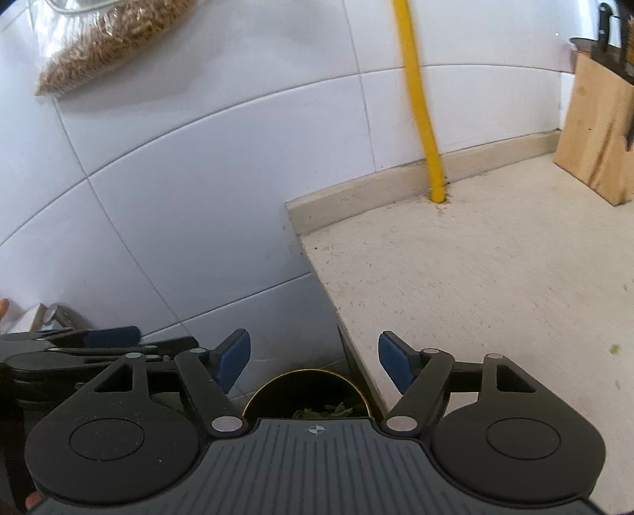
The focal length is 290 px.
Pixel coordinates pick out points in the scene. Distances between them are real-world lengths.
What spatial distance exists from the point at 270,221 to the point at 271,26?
0.23m

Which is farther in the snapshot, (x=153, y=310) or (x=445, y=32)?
(x=153, y=310)

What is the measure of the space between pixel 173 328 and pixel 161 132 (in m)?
0.29

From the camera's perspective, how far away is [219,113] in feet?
0.87

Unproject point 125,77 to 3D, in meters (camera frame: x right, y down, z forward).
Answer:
(-0.193, -0.191, 0.203)

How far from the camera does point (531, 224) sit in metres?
0.28

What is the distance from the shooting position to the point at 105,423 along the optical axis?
0.156 feet

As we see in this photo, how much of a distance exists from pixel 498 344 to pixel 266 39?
35.1 cm

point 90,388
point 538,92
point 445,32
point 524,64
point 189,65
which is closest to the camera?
point 90,388

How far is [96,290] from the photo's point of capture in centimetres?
32.9

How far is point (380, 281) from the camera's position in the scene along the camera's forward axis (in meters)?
0.28

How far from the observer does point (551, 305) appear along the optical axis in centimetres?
20.2

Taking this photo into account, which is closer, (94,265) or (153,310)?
(94,265)

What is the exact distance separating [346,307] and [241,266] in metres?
0.18

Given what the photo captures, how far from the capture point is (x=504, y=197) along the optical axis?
0.34 metres

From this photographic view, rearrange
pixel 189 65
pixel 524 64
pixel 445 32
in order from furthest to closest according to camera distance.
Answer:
pixel 524 64
pixel 445 32
pixel 189 65

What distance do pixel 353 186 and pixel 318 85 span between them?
130 mm

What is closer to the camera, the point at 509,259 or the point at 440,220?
the point at 509,259

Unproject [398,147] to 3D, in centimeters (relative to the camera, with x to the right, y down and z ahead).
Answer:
(10.5, -15.5, 35.0)

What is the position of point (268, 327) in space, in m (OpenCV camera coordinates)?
(-0.078, 0.096, 0.465)

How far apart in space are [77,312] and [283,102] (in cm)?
41.1

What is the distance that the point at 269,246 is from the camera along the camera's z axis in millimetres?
381

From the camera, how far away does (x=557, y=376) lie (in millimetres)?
157
